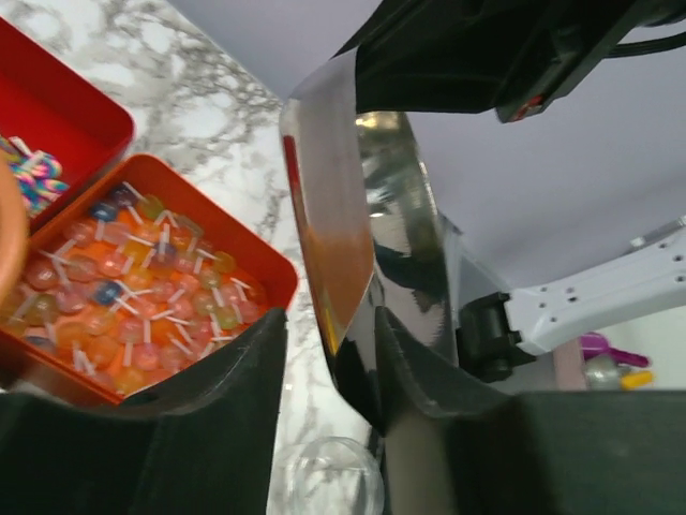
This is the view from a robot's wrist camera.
Seen from the camera, point column 331, row 243 lies at a depth of 4.7 in.
Measured from the camera, point column 594, row 181 is 25.4 in away.
The straight-line distance between point column 235, row 274 and point column 331, row 243 is 12.6 in.
Point column 105, row 90 is at a depth of 16.8 in.
From where the picture was taken, point column 549, row 493 is about 1.2 in away.
